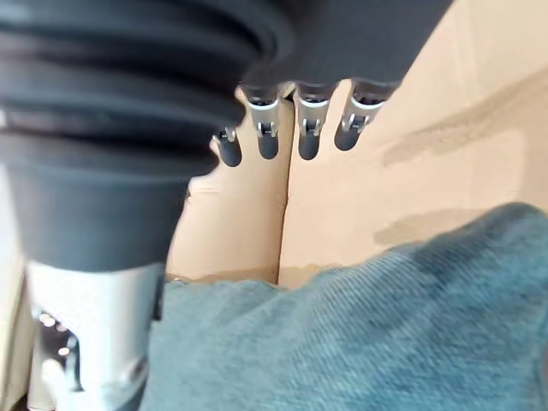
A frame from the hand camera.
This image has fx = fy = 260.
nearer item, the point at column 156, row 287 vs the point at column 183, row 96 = The point at column 183, row 96
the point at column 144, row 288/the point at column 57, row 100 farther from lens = The point at column 144, row 288
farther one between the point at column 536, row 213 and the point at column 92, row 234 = The point at column 536, row 213
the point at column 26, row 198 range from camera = 58 mm
